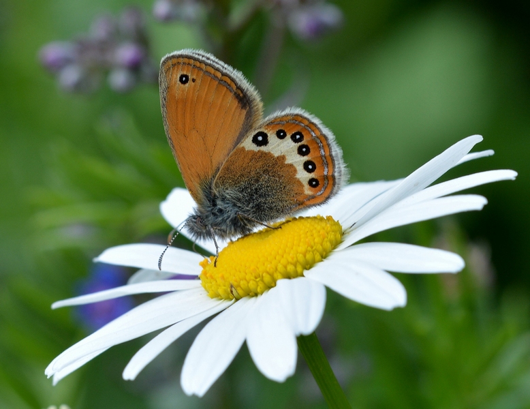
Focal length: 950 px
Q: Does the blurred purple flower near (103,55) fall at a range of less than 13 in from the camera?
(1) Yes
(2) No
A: 1
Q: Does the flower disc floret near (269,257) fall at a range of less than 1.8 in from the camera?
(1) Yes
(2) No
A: 2
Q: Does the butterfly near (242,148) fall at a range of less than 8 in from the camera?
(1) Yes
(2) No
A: 1
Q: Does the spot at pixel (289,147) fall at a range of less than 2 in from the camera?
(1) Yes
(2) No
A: 2
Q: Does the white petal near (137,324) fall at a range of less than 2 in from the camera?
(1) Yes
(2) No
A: 2
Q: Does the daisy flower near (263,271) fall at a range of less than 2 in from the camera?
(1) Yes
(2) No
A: 2
